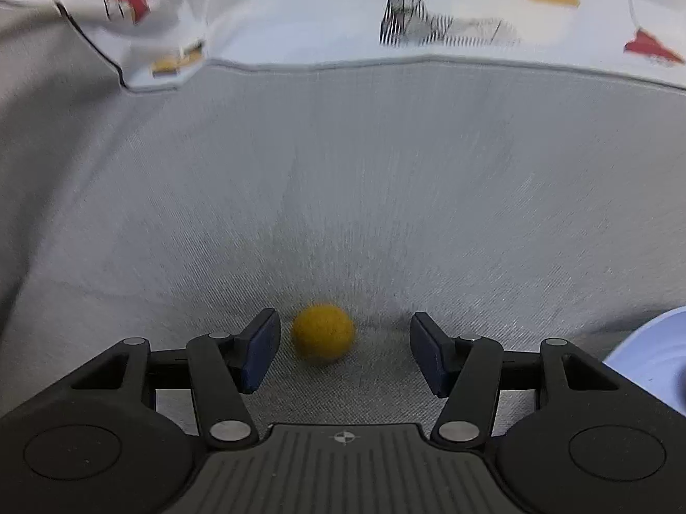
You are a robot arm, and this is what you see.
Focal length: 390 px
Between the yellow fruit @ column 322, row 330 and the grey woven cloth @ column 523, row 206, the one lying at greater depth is the grey woven cloth.
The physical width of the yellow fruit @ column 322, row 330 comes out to 0.026 metres.
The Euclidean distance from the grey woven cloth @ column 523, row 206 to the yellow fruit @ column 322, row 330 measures 0.124 metres.
